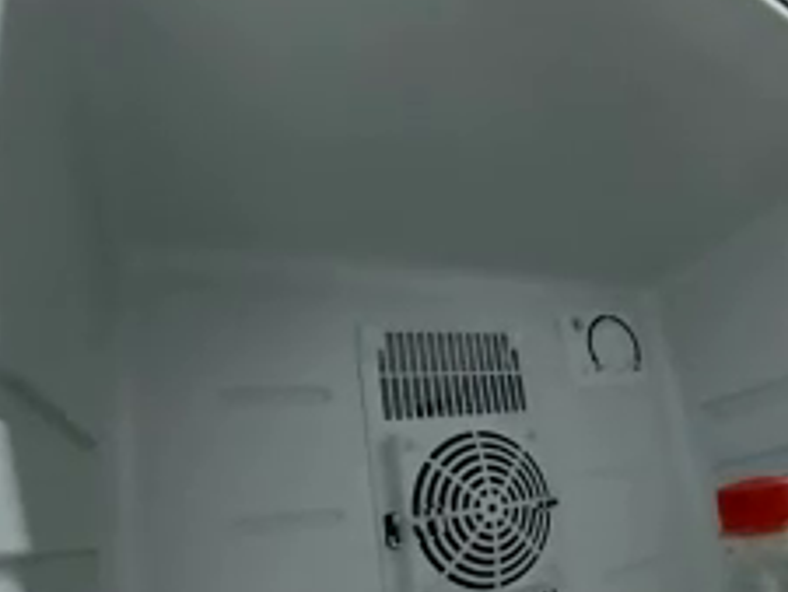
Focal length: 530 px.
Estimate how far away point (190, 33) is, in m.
0.12
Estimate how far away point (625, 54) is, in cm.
16.2
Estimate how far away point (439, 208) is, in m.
0.24
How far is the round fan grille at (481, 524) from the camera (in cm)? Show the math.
Physical size ≈ 8.0 cm
Endpoints: (481, 432), (481, 590)
Size in the image = 590 − 432 = 158 px
Distance from the camera = focal length × physical size ÷ size in the image = 530 × 8.0 ÷ 158 = 26.8 cm
